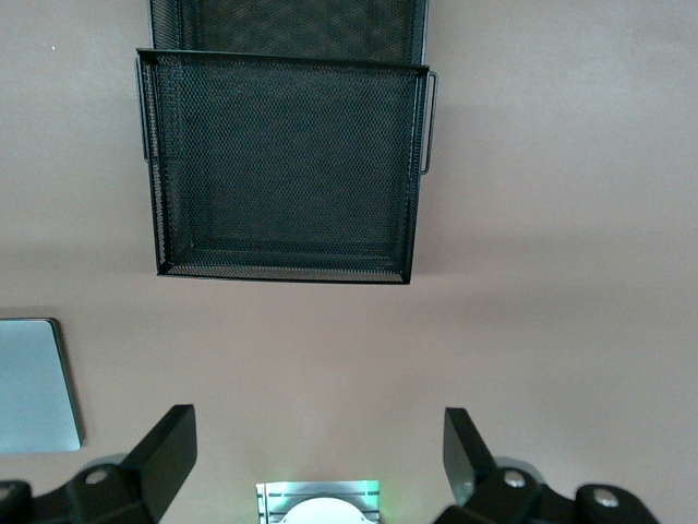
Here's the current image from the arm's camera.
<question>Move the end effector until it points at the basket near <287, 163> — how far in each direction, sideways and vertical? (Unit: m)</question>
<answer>left by 0.054, up by 0.132</answer>
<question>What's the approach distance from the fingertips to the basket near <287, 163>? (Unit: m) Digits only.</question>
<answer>0.299</answer>
